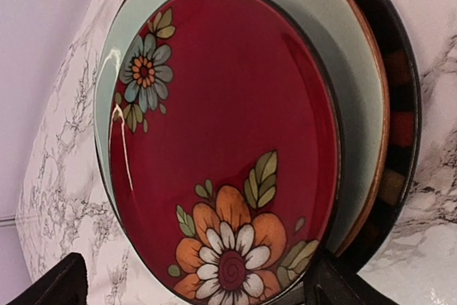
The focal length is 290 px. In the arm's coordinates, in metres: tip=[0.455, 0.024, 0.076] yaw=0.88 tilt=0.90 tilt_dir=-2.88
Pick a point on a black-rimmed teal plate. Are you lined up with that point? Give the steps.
Black-rimmed teal plate: pixel (338, 36)
Where the gripper would land if it went straight down: (245, 244)
Offset right in the picture ≈ 0.041 m
Offset up in the picture ≈ 0.083 m
Picture right, in the arm's axes = (cos(yaw), sin(yaw)) = (cos(0.88), sin(0.88)) = (0.637, 0.771)
Picture up, in the arm's axes = (-sin(yaw), cos(yaw)) = (-0.771, 0.637)
Move = offset right × picture right + offset up × picture up = 0.041 × (0.637, 0.771) + 0.083 × (-0.771, 0.637) = (-0.038, 0.084) m
Target = tip + move = (0.455, 0.024) + (-0.038, 0.084) = (0.417, 0.108) m
Length of the move = √((-0.038)² + 0.084²) = 0.092 m
Lined up (within 0.02 m)? 0.092 ≥ 0.02, so no
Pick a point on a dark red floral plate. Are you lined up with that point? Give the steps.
Dark red floral plate: pixel (222, 144)
Where the gripper would land if it went straight down: (245, 244)
Offset right in the picture ≈ -0.015 m
Offset up in the picture ≈ 0.043 m
Picture right, in the arm's axes = (cos(yaw), sin(yaw)) = (cos(0.88), sin(0.88)) = (0.637, 0.771)
Picture up, in the arm's axes = (-sin(yaw), cos(yaw)) = (-0.771, 0.637)
Move = offset right × picture right + offset up × picture up = -0.015 × (0.637, 0.771) + 0.043 × (-0.771, 0.637) = (-0.043, 0.016) m
Target = tip + move = (0.455, 0.024) + (-0.043, 0.016) = (0.412, 0.040) m
Length of the move = √((-0.043)² + 0.016²) = 0.046 m
Lined up (within 0.02 m)? 0.046 ≥ 0.02, so no
